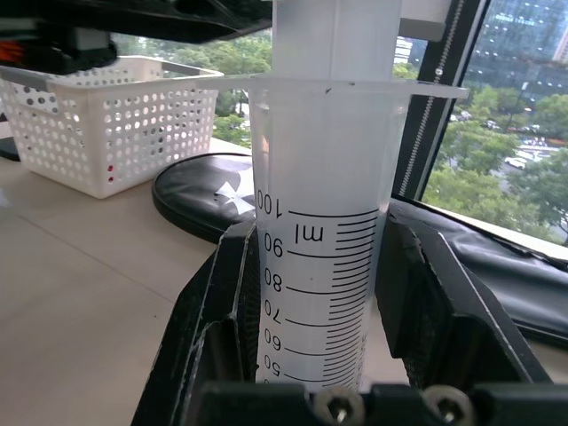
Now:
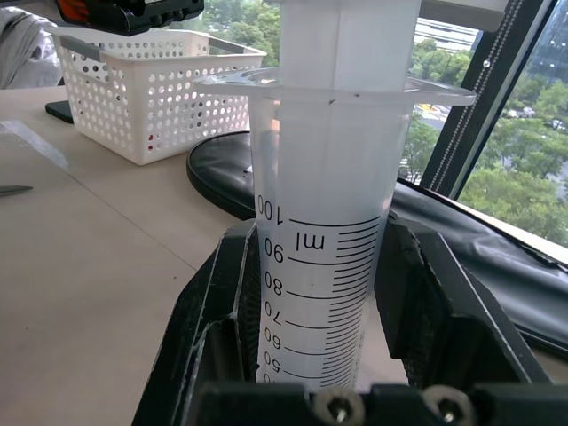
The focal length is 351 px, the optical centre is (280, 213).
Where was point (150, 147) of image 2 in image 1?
[110, 179]
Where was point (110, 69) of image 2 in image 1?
[59, 99]
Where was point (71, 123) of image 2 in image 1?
[18, 161]
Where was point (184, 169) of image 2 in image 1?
[149, 198]
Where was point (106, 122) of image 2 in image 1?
[59, 156]
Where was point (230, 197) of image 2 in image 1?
[205, 222]
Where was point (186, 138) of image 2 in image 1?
[149, 166]
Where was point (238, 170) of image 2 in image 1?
[208, 194]
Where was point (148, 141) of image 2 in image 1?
[108, 172]
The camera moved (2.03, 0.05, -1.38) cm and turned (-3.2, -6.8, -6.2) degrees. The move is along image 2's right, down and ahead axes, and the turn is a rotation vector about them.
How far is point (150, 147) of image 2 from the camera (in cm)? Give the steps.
Same point in image 1: (110, 179)
Lens distortion: small
Without the rotation = (110, 179) rotated by (3.2, 6.8, 6.2) degrees = (163, 146)
Parallax in x = 163 - 150 = 13 px
Pixels from centre = 163 - 280 = -117 px
Depth = (focal length × move right - pixels from centre × move ahead) / parallax = (351 × 2.03 - (-117) × (-1.38)) / 13 = (712.53 - 161.46) / 13 = 551.07 / 13 = 42.4 cm
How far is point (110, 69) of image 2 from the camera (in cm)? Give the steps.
Same point in image 1: (59, 99)
Lens distortion: small
Without the rotation = (59, 99) rotated by (3.2, 6.8, 6.2) degrees = (123, 65)
Parallax in x = 123 - 110 = 13 px
Pixels from centre = 123 - 280 = -157 px
Depth = (focal length × move right - pixels from centre × move ahead) / parallax = (351 × 2.03 - (-157) × (-1.38)) / 13 = (712.53 - 216.66) / 13 = 495.87 / 13 = 38.1 cm
